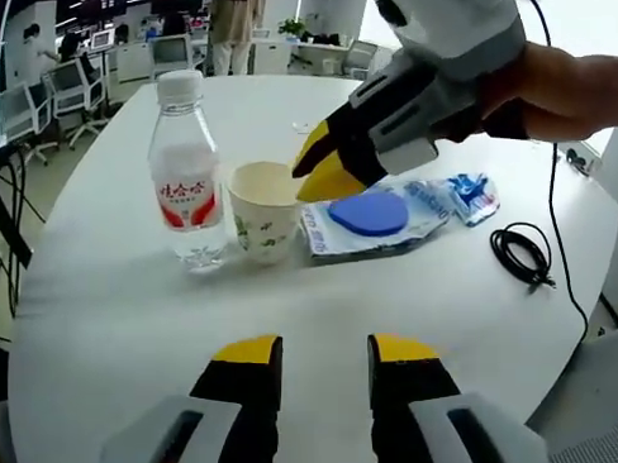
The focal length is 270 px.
If a laser pointer's dot moved from the cup to the blue lid on a screen displaying this picture, would it travel right or left?
=> Right.
In a copy of this image mirrored left-to-right, is the blue lid to the left or right of the cup?
=> Left.
If the bottle seen at (184,158) were dragged vertically to the bottom of the photo, would the bottom-right quarter contain it?
=> No.
